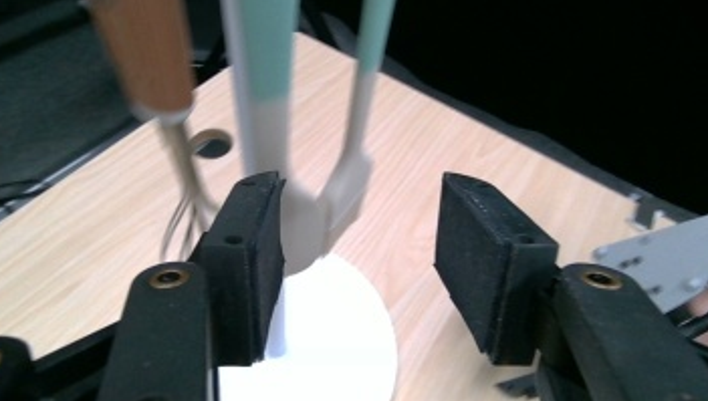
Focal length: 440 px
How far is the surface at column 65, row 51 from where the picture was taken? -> The surface at column 65, row 51 appears at a camera distance of 59.5 inches.
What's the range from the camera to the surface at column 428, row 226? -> The picture puts the surface at column 428, row 226 at a depth of 18.9 inches.
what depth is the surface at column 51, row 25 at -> Along the camera's viewing axis, the surface at column 51, row 25 is 62.5 inches out.
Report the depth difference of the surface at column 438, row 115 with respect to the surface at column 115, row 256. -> The distance from the camera to the surface at column 438, row 115 exceeds that to the surface at column 115, row 256 by 7.1 inches.
